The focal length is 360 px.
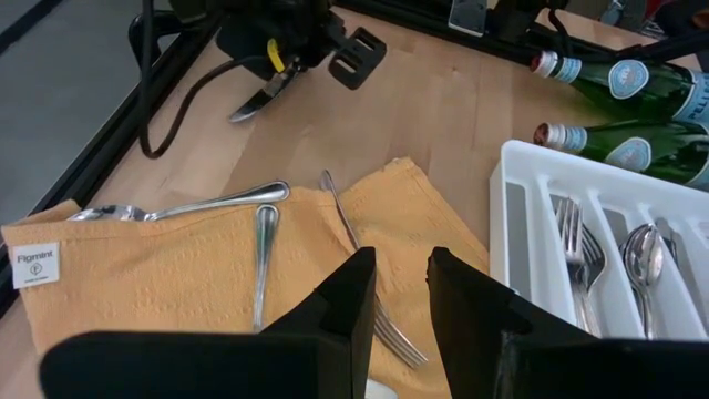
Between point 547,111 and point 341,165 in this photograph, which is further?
point 547,111

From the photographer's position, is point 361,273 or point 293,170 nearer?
point 361,273

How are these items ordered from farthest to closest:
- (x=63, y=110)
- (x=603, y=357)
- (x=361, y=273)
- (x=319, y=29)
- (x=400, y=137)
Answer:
1. (x=63, y=110)
2. (x=400, y=137)
3. (x=319, y=29)
4. (x=361, y=273)
5. (x=603, y=357)

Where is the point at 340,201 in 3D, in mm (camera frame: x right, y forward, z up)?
(-16, 343, 2)

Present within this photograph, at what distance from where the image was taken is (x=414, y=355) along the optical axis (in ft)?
0.940

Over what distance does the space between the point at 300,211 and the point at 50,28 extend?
1862 millimetres

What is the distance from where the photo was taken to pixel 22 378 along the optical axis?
240 mm

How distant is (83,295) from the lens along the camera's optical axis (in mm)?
259

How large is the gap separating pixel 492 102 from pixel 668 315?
29.1 cm

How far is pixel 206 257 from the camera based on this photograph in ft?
0.977

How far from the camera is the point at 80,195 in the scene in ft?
0.971

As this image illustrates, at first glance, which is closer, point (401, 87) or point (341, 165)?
point (341, 165)

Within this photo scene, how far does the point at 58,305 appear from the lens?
0.825ft

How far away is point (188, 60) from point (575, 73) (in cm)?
46.9

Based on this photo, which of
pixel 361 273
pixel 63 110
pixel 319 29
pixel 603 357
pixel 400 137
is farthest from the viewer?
pixel 63 110

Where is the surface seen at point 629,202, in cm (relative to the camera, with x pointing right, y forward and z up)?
(30.1, 39.2, 0.1)

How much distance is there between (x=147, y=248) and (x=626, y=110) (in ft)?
1.833

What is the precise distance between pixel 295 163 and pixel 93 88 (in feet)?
4.837

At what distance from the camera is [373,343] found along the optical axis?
0.935ft

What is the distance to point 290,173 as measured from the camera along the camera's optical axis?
357mm

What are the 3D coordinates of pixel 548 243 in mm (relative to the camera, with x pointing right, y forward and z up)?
(183, 341, -38)

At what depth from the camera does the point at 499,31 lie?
19.33 inches

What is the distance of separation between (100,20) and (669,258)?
6.818 ft
